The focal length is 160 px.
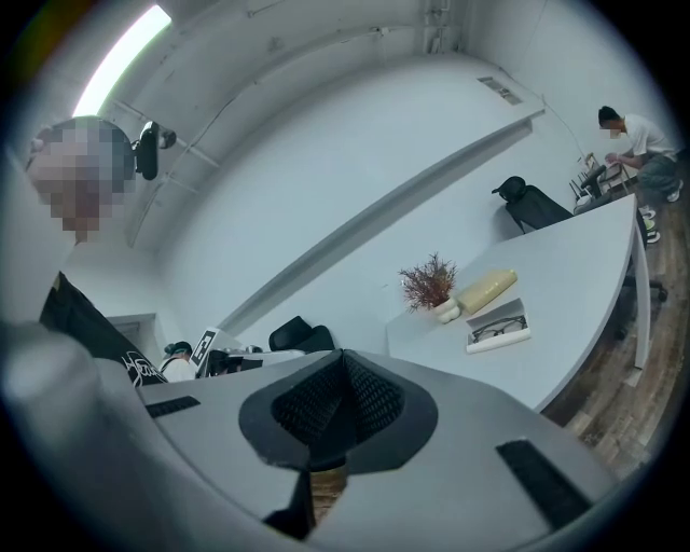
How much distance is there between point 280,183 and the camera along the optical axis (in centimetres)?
119.0

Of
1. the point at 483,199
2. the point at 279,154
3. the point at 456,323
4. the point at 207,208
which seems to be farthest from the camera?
the point at 207,208

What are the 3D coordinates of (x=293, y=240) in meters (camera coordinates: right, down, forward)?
(-0.370, -0.233, 1.135)

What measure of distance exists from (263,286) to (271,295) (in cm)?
15.8

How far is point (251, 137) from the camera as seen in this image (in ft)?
4.258

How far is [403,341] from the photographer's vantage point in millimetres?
686

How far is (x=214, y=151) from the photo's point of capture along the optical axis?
48.62 inches

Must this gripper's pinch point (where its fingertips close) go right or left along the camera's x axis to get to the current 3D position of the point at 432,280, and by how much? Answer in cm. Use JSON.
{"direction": "right", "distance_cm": 32.4}

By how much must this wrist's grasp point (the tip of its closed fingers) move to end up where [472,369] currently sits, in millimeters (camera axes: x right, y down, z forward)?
(299, 167, 177)

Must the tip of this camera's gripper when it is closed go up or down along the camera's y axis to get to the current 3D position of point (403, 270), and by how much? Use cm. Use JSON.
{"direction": "up", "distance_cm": 7.5}

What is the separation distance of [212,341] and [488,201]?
1718 mm

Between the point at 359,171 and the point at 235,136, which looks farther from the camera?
the point at 235,136

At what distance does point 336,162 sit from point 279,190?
507 mm

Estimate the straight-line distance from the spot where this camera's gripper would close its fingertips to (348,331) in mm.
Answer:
1139

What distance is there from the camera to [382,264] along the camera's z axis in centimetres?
114.9

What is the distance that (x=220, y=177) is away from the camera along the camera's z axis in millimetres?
1351

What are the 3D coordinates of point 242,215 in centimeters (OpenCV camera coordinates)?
(-91.2, -51.5, 125.8)

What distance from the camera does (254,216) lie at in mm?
1226

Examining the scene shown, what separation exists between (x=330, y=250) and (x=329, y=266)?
0.124 meters

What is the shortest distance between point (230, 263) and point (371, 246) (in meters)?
1.211

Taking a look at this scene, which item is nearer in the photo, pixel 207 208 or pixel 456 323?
pixel 456 323

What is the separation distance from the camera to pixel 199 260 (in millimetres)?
1357

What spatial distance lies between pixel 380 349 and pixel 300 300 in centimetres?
72.2

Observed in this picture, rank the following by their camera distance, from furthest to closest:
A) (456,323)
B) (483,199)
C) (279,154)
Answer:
(279,154) > (483,199) > (456,323)

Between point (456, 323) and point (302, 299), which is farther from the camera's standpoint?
point (302, 299)

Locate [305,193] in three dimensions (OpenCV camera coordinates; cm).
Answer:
(-29.7, -60.2, 114.0)

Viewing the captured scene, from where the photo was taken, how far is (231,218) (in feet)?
4.215
